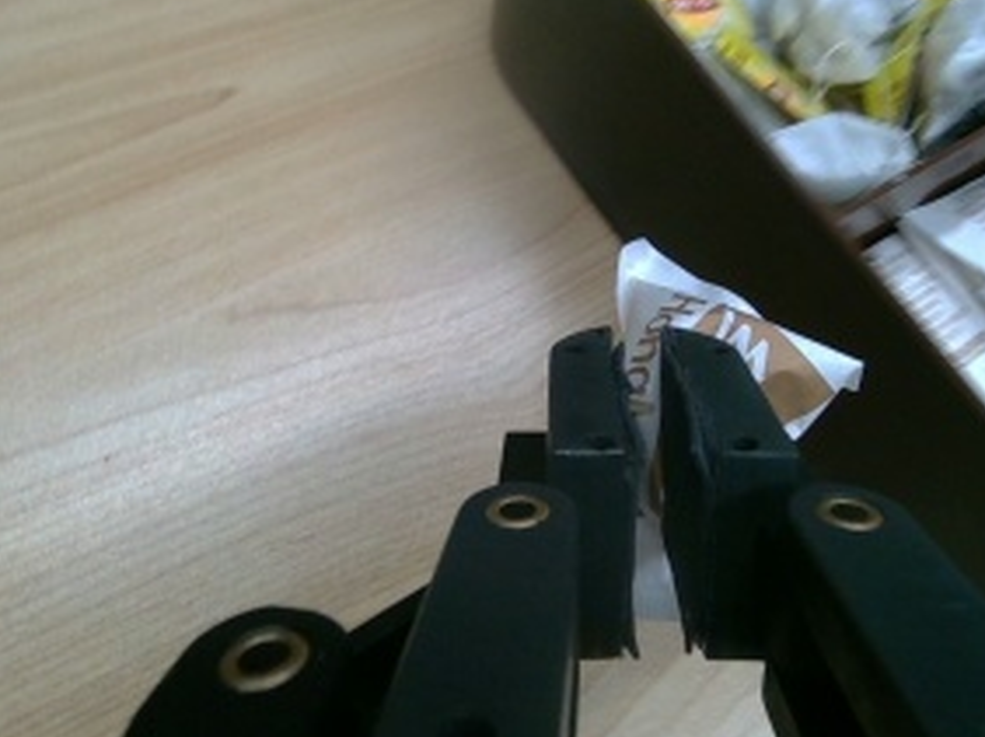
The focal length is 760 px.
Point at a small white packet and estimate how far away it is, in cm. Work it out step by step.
Pixel: (843, 148)
Edges: (832, 112), (859, 195)
Span in pixels = √((859 - 832)² + (195 - 112)²) = 87 px
True span ≈ 1.7 cm
Distance from the camera = focal length · true span / span in pixels = 760 · 1.7 / 87 = 14.9 cm
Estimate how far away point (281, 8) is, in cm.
20.3
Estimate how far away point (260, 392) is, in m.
0.16
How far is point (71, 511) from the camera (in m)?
0.15
